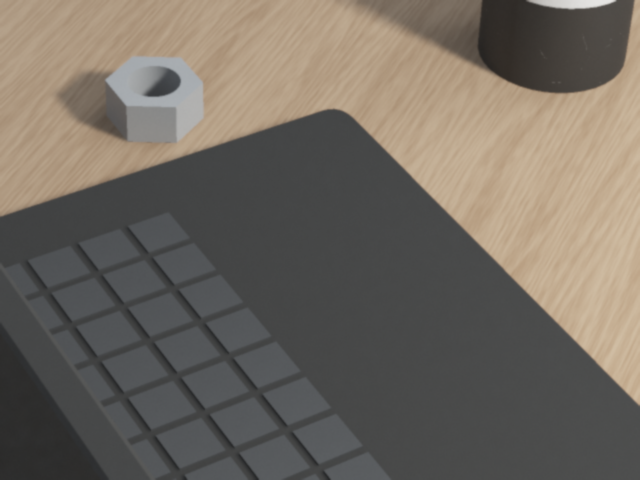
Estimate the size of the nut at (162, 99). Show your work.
True size ≈ 3.6 cm
Edge pixels: (106, 99), (202, 99)
Size in pixels = 202 − 106 = 96 px
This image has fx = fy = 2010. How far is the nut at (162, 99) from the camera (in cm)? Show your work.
Depth = focal length × true size / size in pixels = 2010 × 3.6 / 96 = 75.4 cm
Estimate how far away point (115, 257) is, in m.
0.686
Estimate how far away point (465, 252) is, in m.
0.696
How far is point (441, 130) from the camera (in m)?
0.769
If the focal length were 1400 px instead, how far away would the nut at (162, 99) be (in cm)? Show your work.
Depth = focal length × true size / size in pixels = 1400 × 3.6 / 96 = 52.5 cm
